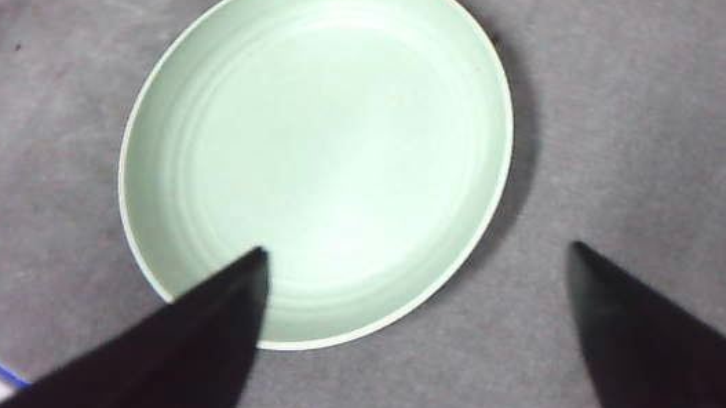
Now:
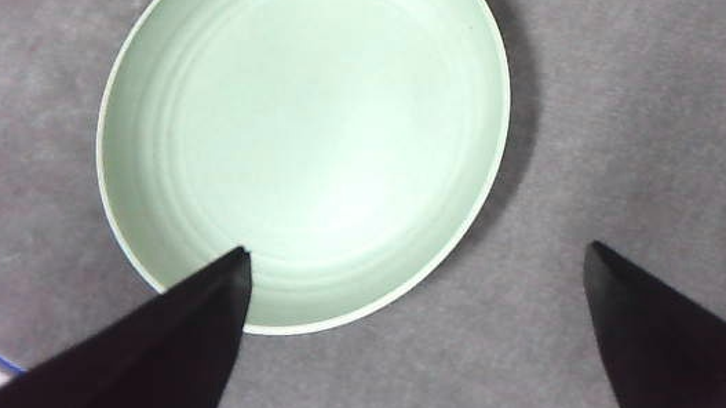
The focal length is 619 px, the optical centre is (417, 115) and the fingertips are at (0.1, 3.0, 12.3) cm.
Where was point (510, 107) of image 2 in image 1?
[512, 143]
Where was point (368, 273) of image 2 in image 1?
[371, 296]
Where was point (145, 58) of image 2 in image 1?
[169, 87]
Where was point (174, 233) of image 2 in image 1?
[187, 252]
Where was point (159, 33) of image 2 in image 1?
[184, 64]
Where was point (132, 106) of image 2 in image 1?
[155, 131]
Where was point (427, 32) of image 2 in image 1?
[437, 72]
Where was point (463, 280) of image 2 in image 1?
[462, 305]
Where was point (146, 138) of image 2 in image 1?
[166, 161]
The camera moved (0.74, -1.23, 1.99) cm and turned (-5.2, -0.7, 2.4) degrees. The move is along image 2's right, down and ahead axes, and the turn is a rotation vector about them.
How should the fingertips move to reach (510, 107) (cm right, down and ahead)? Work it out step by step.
Same point in image 1: (512, 143)
Lens distortion: small
With the camera's turn undone = (512, 143) rotated by (5.2, 0.7, -2.4) degrees = (520, 83)
Parallax in y = 83 - 107 = -24 px
Pixels from centre = 83 - 115 = -32 px
Depth = (focal length × move down - pixels from centre × move ahead) / parallax = (619 × (-1.23) - (-32) × 1.99) / (-24) = (-761.37 - (-63.68)) / (-24) = -697.69 / (-24) = 29.1 cm
Right of the camera = (x - centre x) × depth / focal length = (510 - 417) × 29.1 / 619 = 4.4 cm
Down from the camera = (y - centre y) × depth / focal length = (107 - 115) × 29.1 / 619 = -0.4 cm
Offset = (right, down, depth) - fingertips = (4.4, -0.4, 29.1) - (0.1, 3.0, 12.3) = (4.3, -3.4, 16.8) cm
If I closed now, would that point be between the fingertips? no
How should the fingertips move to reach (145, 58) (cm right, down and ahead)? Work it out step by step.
Same point in image 1: (169, 87)
Lens distortion: small
With the camera's turn undone = (169, 87) rotated by (5.2, 0.7, -2.4) degrees = (174, 41)
Parallax in x = 174 - 145 = 29 px
Pixels from centre = 174 - 417 = -243 px
Depth = (focal length × move right - pixels from centre × move ahead) / parallax = (619 × 0.74 - (-243) × 1.99) / 29 = (458.06 - (-483.57)) / 29 = 941.63 / 29 = 32.5 cm
Right of the camera = (x - centre x) × depth / focal length = (145 - 417) × 32.5 / 619 = -14.3 cm
Down from the camera = (y - centre y) × depth / focal length = (58 - 115) × 32.5 / 619 = -3.0 cm
Offset = (right, down, depth) - fingertips = (-14.3, -3.0, 32.5) - (0.1, 3.0, 12.3) = (-14.4, -6.0, 20.2) cm
If I closed now, would that point be between the fingertips? no
